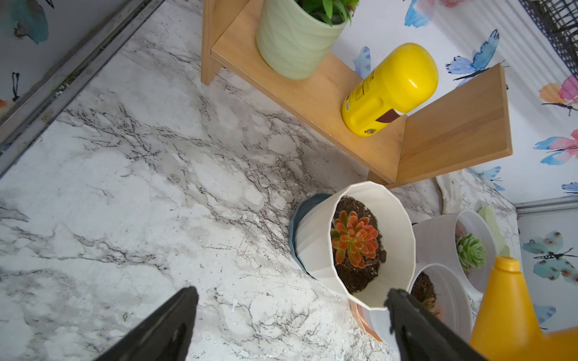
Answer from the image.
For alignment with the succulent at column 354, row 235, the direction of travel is right.
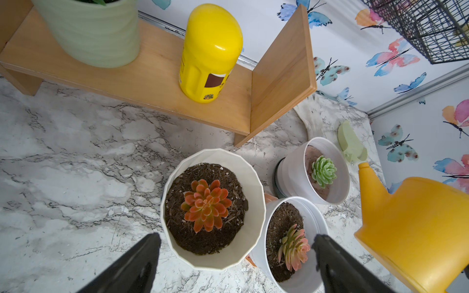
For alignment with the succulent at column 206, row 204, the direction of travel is left.
